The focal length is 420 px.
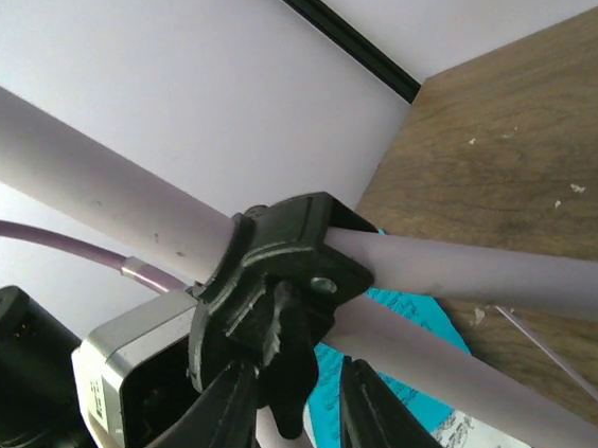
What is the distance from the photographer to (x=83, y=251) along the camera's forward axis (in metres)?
0.180

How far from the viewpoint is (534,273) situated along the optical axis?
0.302 feet

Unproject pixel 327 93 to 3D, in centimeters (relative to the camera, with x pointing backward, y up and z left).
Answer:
(-75.7, 23.6, -5.1)

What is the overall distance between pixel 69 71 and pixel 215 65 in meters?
0.221

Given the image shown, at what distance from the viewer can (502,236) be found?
1.333 ft

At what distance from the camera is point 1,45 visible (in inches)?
22.94

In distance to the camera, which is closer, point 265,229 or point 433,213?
point 265,229

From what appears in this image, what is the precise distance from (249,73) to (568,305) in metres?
0.687

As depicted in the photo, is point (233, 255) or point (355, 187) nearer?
point (233, 255)

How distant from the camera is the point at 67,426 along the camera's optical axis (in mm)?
190

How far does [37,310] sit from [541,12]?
607mm

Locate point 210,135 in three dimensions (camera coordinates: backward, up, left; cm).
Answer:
(-69.1, 14.8, 14.8)

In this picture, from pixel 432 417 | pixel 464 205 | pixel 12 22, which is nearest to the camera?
pixel 432 417

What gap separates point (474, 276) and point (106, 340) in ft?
0.355

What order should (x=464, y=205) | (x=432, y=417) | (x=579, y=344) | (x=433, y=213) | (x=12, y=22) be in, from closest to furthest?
(x=579, y=344)
(x=432, y=417)
(x=464, y=205)
(x=433, y=213)
(x=12, y=22)

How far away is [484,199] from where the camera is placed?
1.490 ft

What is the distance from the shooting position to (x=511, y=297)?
0.093 metres

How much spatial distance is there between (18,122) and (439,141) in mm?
583

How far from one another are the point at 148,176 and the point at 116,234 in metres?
0.016

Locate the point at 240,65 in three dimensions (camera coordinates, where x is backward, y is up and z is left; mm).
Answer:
(-700, 268, 99)

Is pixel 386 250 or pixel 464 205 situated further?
pixel 464 205

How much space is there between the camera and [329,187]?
0.772 m

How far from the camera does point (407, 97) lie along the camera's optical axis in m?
0.798
